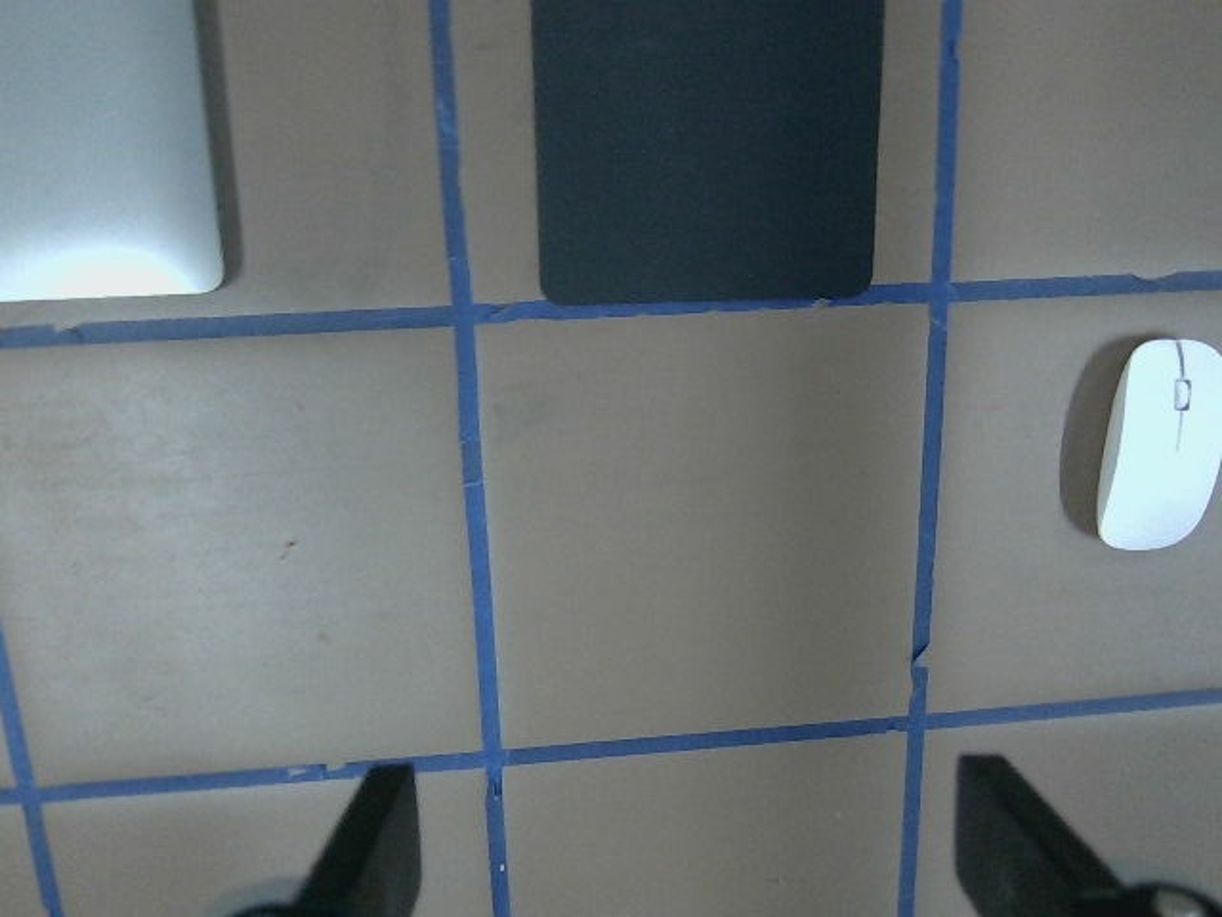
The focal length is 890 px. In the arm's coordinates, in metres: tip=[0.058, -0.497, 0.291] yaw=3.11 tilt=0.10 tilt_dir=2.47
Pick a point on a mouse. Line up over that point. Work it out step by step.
Mouse: pixel (1165, 428)
Spot straight below the gripper: (592, 473)
Gap right in the picture ≈ 0.288 m
Gap up in the picture ≈ 0.018 m
Picture right, in the arm's axes = (cos(yaw), sin(yaw)) = (cos(3.11), sin(3.11)) = (-1.000, 0.032)
Picture up, in the arm's axes = (-sin(yaw), cos(yaw)) = (-0.032, -1.000)
Move = gap right × picture right + gap up × picture up = 0.288 × (-1.000, 0.032) + 0.018 × (-0.032, -1.000) = (-0.289, -0.009) m
Target = tip + move = (0.058, -0.497) + (-0.289, -0.009) = (-0.231, -0.506) m
Distance to move = √((-0.289)² + (-0.009)²) = 0.289 m
Lined up before the move (within 0.02 m)? 0.289 ≥ 0.02, so no
